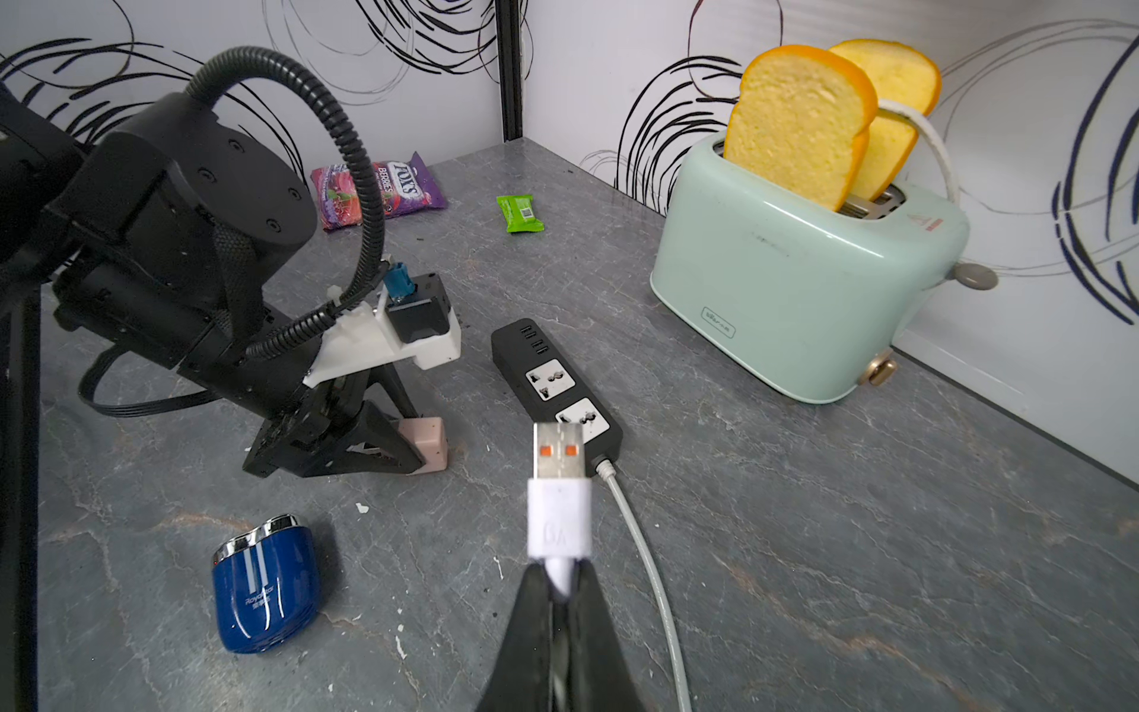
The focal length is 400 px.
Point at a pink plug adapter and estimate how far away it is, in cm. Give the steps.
Pixel: (429, 444)
Edges: (419, 418), (430, 472)
Apparent span = √((430 − 419)² + (472 − 418)²) = 55 px
True span ≈ 4.2 cm
Depth = focal length × true span / apparent span = 400 × 4.2 / 55 = 30.5 cm
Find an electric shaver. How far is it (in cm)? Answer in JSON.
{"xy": [266, 595], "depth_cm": 24.3}
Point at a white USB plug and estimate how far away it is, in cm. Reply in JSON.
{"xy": [558, 487], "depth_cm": 8.9}
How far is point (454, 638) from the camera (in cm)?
25.8
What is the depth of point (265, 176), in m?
0.185
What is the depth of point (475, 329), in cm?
43.7
